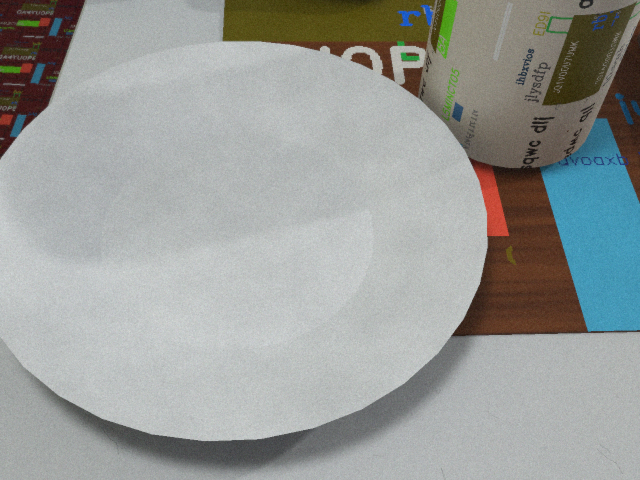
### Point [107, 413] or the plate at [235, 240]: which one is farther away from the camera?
plate at [235, 240]

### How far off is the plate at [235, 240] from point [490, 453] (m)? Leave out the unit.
0.114

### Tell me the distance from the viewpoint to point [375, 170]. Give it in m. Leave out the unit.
0.294

